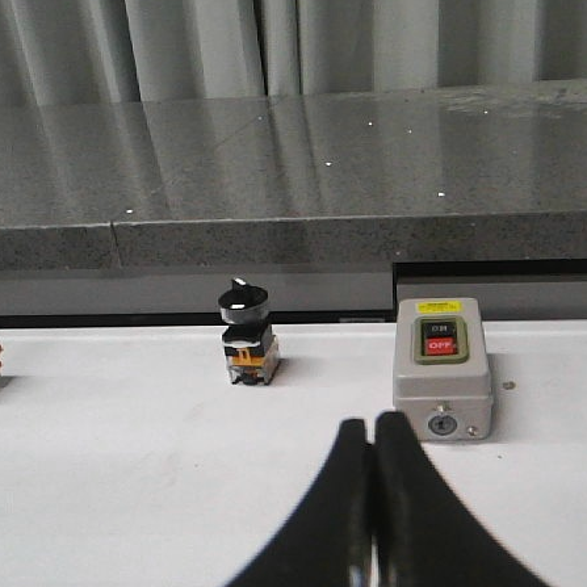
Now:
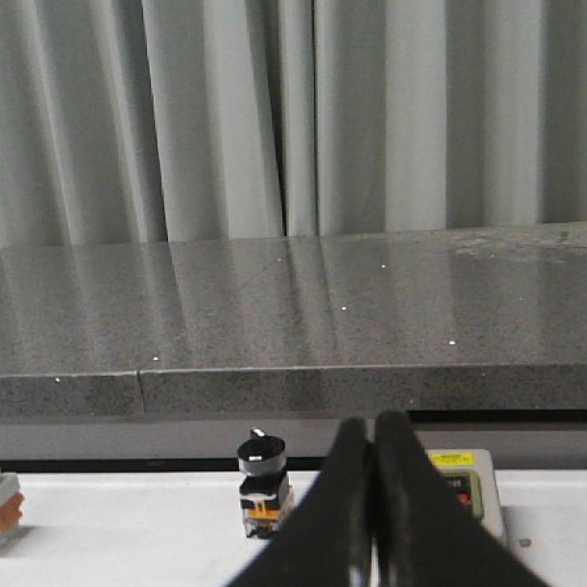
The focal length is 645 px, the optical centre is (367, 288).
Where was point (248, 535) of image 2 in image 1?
[233, 381]
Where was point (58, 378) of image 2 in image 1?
[27, 230]
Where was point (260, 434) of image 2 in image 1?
[242, 283]
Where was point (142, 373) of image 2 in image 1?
[116, 225]
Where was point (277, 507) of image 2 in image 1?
[262, 354]
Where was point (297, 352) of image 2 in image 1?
[279, 205]
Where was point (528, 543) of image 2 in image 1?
[512, 385]
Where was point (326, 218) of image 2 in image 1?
[309, 76]
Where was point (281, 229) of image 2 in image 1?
[262, 88]
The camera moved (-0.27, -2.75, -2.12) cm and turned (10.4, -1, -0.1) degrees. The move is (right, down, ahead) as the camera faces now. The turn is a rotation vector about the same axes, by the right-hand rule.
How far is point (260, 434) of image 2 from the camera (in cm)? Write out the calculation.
In image 1: (242, 283)
Lens distortion: small
Without the rotation = (242, 283) rotated by (-10.4, 1, 0.1) degrees = (252, 401)
Shift in y = 401 - 434 = -33 px
Pixels from centre = 401 - 288 = 113 px
Depth = (focal length · move down - pixels from centre · move ahead) / shift = (645 · (-2.75) - 113 · (-2.12)) / (-33) = (-1773.75 - (-239.56)) / (-33) = -1534.19 / (-33) = 46.5 cm
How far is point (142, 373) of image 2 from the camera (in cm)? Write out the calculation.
In image 1: (116, 225)
Lens distortion: small
Without the rotation = (116, 225) rotated by (-10.4, 1, 0.1) degrees = (129, 342)
Shift in y = 342 - 373 = -31 px
Pixels from centre = 342 - 288 = 54 px
Depth = (focal length · move down - pixels from centre · move ahead) / shift = (645 · (-2.75) - 54 · (-2.12)) / (-31) = (-1773.75 - (-114.48)) / (-31) = -1659.27 / (-31) = 53.5 cm
